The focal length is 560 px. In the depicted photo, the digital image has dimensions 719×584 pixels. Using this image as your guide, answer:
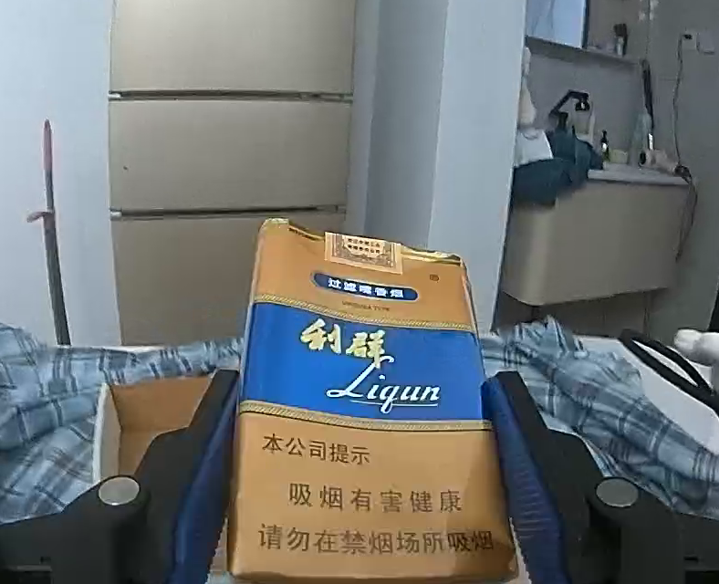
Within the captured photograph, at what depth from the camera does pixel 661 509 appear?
7.4 cm

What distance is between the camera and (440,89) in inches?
52.40

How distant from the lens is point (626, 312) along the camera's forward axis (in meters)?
2.273

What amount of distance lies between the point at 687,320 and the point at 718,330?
0.158 metres

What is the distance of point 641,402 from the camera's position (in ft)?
1.238

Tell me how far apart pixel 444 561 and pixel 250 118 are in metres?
1.131

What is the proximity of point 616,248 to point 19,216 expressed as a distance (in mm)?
1852

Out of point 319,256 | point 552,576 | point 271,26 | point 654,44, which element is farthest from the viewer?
point 654,44

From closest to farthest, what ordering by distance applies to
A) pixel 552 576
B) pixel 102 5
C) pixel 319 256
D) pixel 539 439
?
pixel 552 576 → pixel 539 439 → pixel 319 256 → pixel 102 5

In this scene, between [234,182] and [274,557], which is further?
[234,182]

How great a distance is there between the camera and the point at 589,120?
6.163 ft

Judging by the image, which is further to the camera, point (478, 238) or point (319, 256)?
point (478, 238)

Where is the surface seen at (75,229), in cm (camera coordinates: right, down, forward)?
(-85.2, -17.1, 152.1)

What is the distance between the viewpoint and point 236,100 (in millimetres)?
1098

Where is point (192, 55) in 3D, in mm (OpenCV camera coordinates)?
(-342, -475, 1033)

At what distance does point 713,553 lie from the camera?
68 mm

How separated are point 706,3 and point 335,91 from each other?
1640 mm

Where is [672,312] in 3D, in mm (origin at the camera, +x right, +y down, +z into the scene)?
(1293, 110, 2067)

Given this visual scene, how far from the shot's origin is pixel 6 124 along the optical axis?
1.346 meters

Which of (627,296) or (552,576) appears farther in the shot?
(627,296)

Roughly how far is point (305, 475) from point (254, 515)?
1.2 cm

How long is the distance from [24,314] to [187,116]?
3.138 feet

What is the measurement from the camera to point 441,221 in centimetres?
144.4
